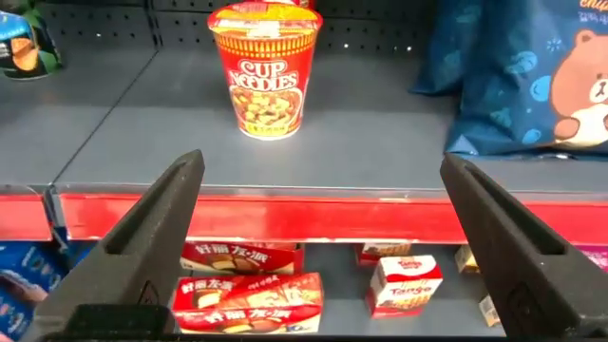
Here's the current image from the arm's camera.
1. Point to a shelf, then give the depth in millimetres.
<381, 133>, 318 mm
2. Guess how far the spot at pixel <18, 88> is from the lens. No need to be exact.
~367 mm
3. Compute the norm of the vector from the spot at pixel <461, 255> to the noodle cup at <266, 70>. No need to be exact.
~611 mm
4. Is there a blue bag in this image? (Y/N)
Y
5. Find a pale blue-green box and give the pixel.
I don't see a pale blue-green box.
